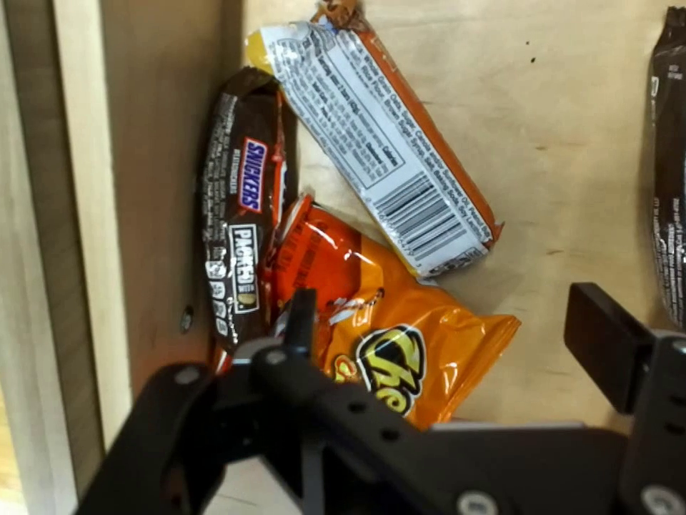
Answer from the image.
nearest to cam (the surface at (551,466)|the orange snack bag located at (416,315)): The surface at (551,466)
the surface at (415,461) or the surface at (152,405) farther away: The surface at (152,405)
the surface at (63,298) camera depth: 0.157 meters
the surface at (616,426) depth value: 0.261 meters
the surface at (426,466)/the surface at (186,117) farther from lens: The surface at (186,117)
the surface at (415,461) to the orange snack bag located at (416,315) straight line: 0.141 meters
